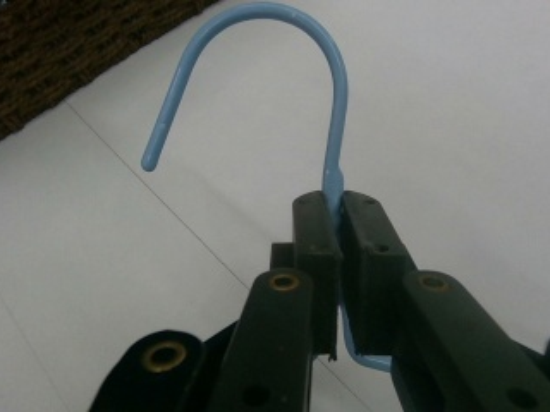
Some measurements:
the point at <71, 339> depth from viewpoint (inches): 7.3
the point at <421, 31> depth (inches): 9.8
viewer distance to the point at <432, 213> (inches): 7.4
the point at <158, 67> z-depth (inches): 10.5
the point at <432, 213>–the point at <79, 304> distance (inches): 7.3
